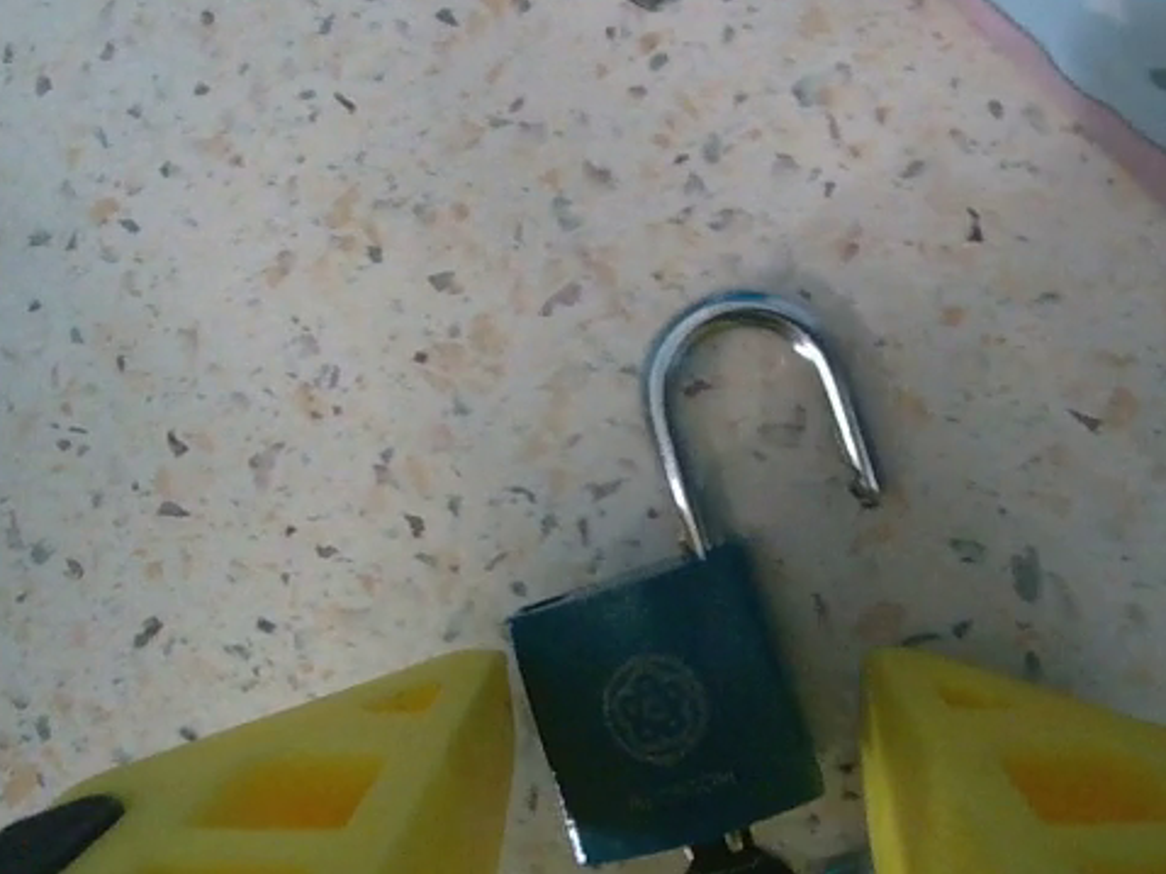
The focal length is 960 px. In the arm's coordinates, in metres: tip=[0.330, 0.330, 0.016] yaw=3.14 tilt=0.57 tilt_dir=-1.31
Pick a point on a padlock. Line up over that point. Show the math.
Padlock: pixel (660, 697)
Where the gripper would land: (682, 697)
Offset right in the image ≈ -0.002 m
Offset up in the image ≈ 0.000 m
Image right, in the arm's axes = (cos(yaw), sin(yaw)) = (cos(3.14), sin(3.14)) = (-1.000, 0.002)
Image up, in the arm's axes = (-sin(yaw), cos(yaw)) = (-0.002, -1.000)
Move = offset right × image right + offset up × image up = -0.002 × (-1.000, 0.002) + 0.000 × (-0.002, -1.000) = (0.002, 0.000) m
New position = tip + move = (0.330, 0.330) + (0.002, 0.000) = (0.332, 0.330) m
Distance to move = √(0.002² + 0.000²) = 0.002 m
Already lined up (within 0.02 m)? 0.002 < 0.02, so yes
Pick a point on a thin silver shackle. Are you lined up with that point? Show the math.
Thin silver shackle: pixel (721, 310)
Where the gripper would land: (682, 697)
Offset right in the image ≈ 0.004 m
Offset up in the image ≈ 0.038 m
Image right, in the arm's axes = (cos(yaw), sin(yaw)) = (cos(3.14), sin(3.14)) = (-1.000, 0.002)
Image up, in the arm's axes = (-sin(yaw), cos(yaw)) = (-0.002, -1.000)
Move = offset right × image right + offset up × image up = 0.004 × (-1.000, 0.002) + 0.038 × (-0.002, -1.000) = (-0.004, -0.038) m
New position = tip + move = (0.330, 0.330) + (-0.004, -0.038) = (0.326, 0.292) m
Distance to move = √((-0.004)² + (-0.038)²) = 0.038 m
Lined up (within 0.02 m)? 0.038 ≥ 0.02, so no
